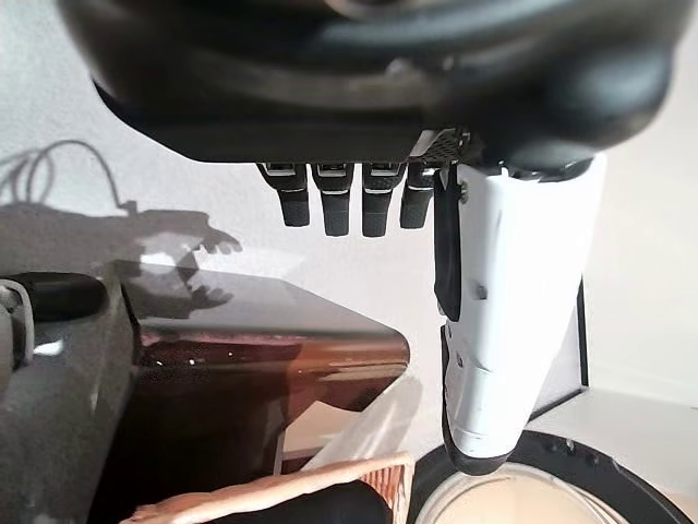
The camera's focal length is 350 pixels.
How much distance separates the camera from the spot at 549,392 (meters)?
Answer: 1.048
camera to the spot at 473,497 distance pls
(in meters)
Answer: 0.357
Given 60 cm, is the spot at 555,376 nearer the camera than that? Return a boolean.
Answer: false
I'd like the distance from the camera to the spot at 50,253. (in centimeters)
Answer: 41.4
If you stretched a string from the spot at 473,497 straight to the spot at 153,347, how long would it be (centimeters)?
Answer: 33.7
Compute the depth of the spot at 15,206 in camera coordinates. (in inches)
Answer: 15.6
